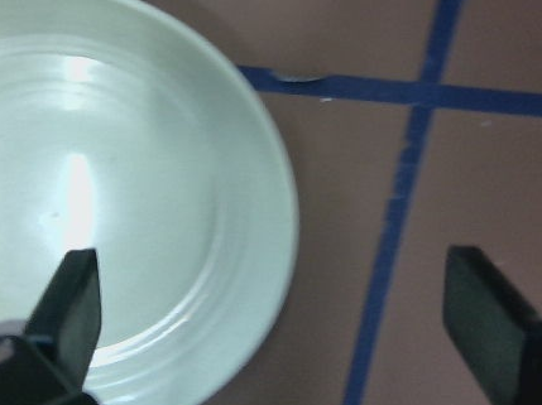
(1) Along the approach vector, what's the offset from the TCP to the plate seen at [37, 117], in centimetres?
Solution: Around 7.6 cm.
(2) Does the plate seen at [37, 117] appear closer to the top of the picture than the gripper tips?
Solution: Yes.
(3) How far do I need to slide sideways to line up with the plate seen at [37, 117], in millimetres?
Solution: 88 mm to the left.
